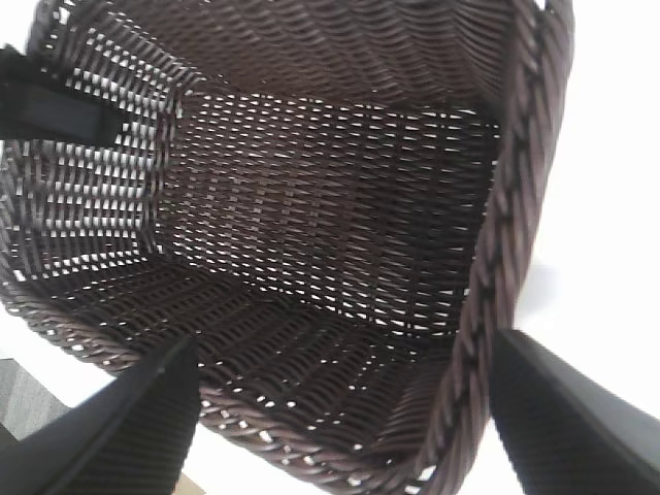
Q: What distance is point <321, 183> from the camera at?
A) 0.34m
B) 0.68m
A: A)
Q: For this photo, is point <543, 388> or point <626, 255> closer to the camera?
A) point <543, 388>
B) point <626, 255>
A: A)
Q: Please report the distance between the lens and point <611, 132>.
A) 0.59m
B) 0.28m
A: B)
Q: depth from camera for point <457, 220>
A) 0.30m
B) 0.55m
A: A)
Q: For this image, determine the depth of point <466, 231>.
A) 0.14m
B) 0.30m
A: B)
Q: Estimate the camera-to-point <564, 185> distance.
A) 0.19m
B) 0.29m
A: B)
